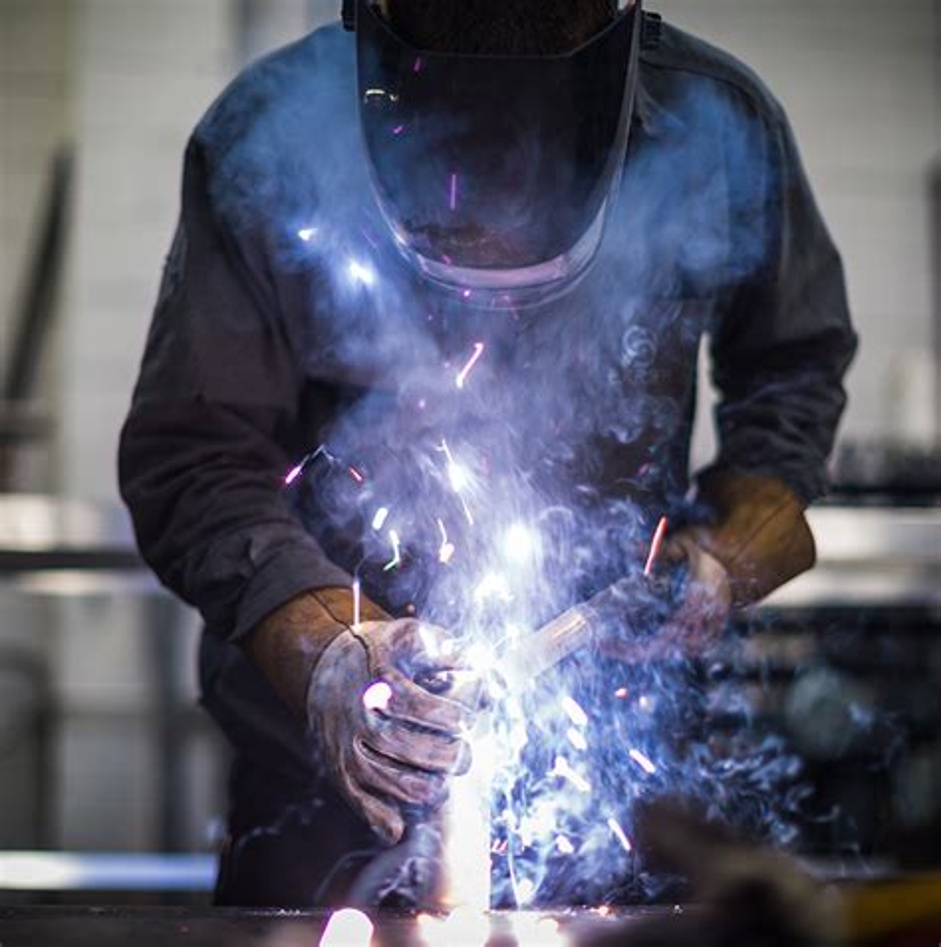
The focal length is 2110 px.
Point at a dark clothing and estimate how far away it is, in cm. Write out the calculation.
Position in the image: (390, 342)
Endpoints: (122, 455), (824, 235)
Apparent size = √((824 - 122)² + (455 - 235)²) = 736 px
True size ≈ 61.1 cm
Depth = focal length × true size / apparent size = 2110 × 61.1 / 736 = 175.2 cm
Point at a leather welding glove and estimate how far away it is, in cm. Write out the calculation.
Position in the image: (394, 713)
Endpoints: (294, 598), (443, 799)
Apparent size = √((443 - 294)² + (799 - 598)²) = 250 px
True size ≈ 18.5 cm
Depth = focal length × true size / apparent size = 2110 × 18.5 / 250 = 156.1 cm
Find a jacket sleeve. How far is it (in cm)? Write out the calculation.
Position in the image: (219, 429)
Endpoints: (195, 139), (231, 636)
Apparent size = √((231 - 195)² + (636 - 139)²) = 498 px
True size ≈ 40.3 cm
Depth = focal length × true size / apparent size = 2110 × 40.3 / 498 = 170.7 cm
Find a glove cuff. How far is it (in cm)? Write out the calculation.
Position in the image: (753, 533)
Endpoints: (717, 471), (783, 584)
Apparent size = √((783 - 717)² + (584 - 471)²) = 131 px
True size ≈ 11.1 cm
Depth = focal length × true size / apparent size = 2110 × 11.1 / 131 = 178.8 cm
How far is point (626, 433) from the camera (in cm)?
176.6
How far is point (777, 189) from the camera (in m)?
1.80
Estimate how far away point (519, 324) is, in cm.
170.1
